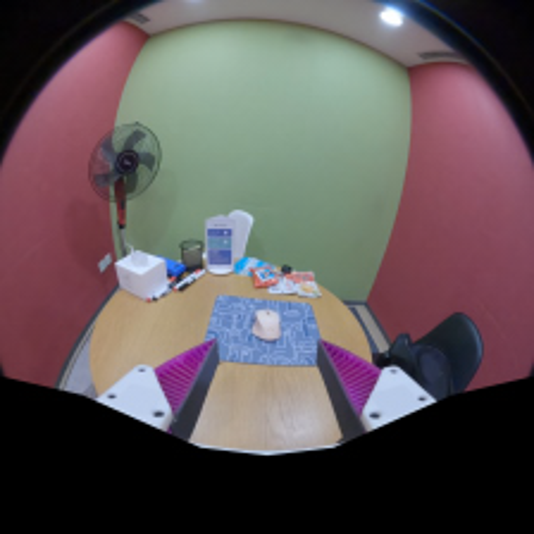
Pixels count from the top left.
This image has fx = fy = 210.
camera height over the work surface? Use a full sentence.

The lens's height over the work surface is 396 millimetres.

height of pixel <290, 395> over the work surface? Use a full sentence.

Measured up from the work surface, pixel <290, 395> is at 0 millimetres.

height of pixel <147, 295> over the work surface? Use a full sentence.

Pixel <147, 295> is 19 millimetres above the work surface.

